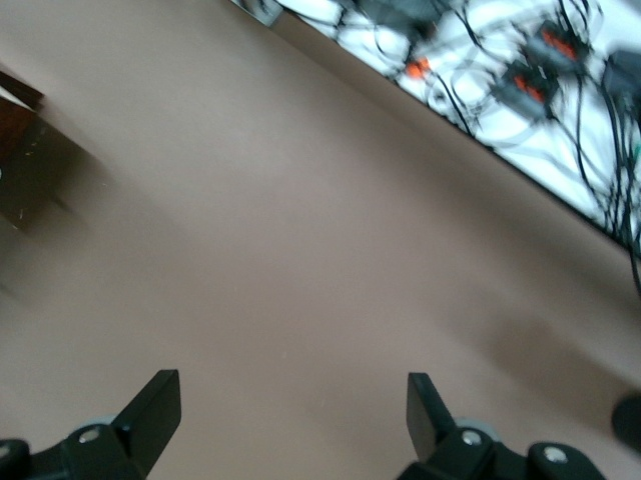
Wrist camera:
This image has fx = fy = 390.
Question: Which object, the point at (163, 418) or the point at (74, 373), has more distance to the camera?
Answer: The point at (74, 373)

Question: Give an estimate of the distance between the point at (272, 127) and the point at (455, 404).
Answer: 521 mm

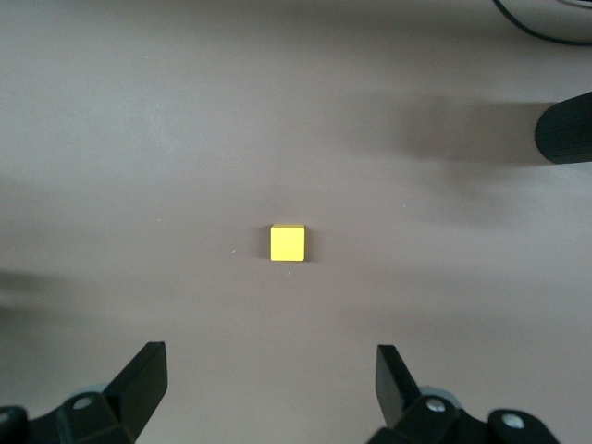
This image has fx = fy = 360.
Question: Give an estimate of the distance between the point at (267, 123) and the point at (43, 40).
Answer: 370 mm

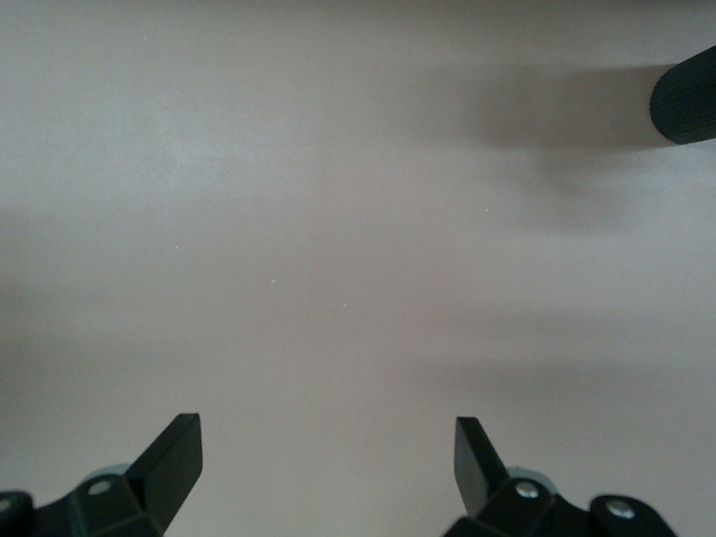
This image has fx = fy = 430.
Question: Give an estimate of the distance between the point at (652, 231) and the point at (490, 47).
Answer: 303 mm

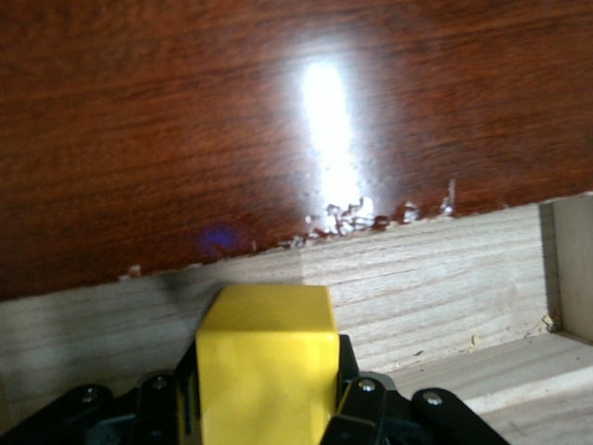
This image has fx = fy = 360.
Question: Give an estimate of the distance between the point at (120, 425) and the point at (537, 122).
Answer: 153 mm

